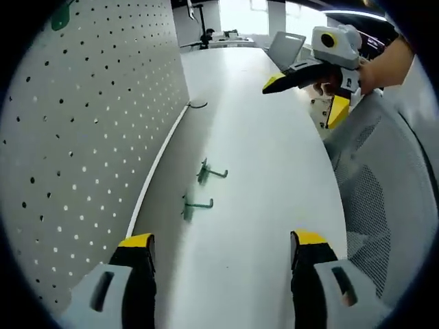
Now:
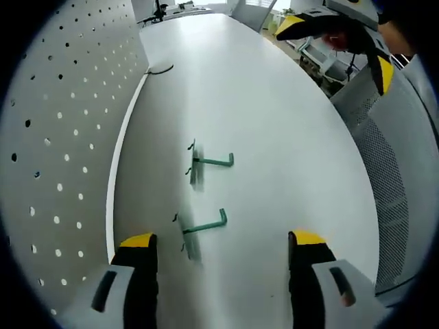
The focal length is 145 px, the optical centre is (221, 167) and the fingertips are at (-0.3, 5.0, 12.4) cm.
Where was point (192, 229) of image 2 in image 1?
[191, 204]
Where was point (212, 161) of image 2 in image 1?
[214, 172]
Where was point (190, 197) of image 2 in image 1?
[195, 188]
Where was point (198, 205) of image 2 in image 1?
[199, 193]
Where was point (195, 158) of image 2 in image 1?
[204, 168]
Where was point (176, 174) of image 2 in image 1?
[190, 174]
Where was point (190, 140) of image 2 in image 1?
[203, 158]
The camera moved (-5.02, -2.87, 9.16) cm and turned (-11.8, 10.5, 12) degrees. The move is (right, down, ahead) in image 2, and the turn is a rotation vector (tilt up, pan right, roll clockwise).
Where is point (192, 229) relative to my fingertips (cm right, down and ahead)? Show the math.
Match in image 1: (191, 204)
Lens distortion: small
With the camera's turn undone = (191, 204) rotated by (11.8, -10.5, -12) degrees = (169, 183)
Parallax in y = 183 − 229 = -46 px
Pixels from centre = 183 − 167 = 16 px
Depth = (focal length × move down − pixels from centre × move ahead) ÷ parallax = (145 × (-2.87) − 16 × 9.16) ÷ (-46) = (-416.15 − 146.56) ÷ (-46) = -562.71 ÷ (-46) = 12.2 cm
Right of the camera ≈ -2.6 cm
Down from the camera ≈ 5.6 cm
Offset = (right, down, depth) − fingertips = (-2.6, 5.6, 12.2) − (-0.3, 5.0, 12.4) = (-2.3, 0.6, -0.2) cm
Between the fingers? maybe
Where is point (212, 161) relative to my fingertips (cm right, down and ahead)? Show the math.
Match in image 1: (214, 172)
Lens distortion: small
With the camera's turn undone = (214, 172) rotated by (11.8, -10.5, -12) degrees = (185, 146)
Parallax in x = 185 − 212 = -27 px
Pixels from centre = 185 − 221 = -36 px
Depth = (focal length × move right − pixels from centre × move ahead) ÷ parallax = (145 × (-5.02) − (-36) × 9.16) ÷ (-27) = (-727.9 − (-329.76)) ÷ (-27) = -398.14 ÷ (-27) = 14.7 cm
Right of the camera = (x − centre x) × depth ÷ focal length = (212 − 221) × 14.7 ÷ 145 = -0.9 cm
Down from the camera = (y − centre y) × depth ÷ focal length = (161 − 167) × 14.7 ÷ 145 = -0.6 cm
Offset = (right, down, depth) − fingertips = (-0.9, -0.6, 14.7) − (-0.3, 5.0, 12.4) = (-0.6, -5.6, 2.3) cm
Between the fingers? no
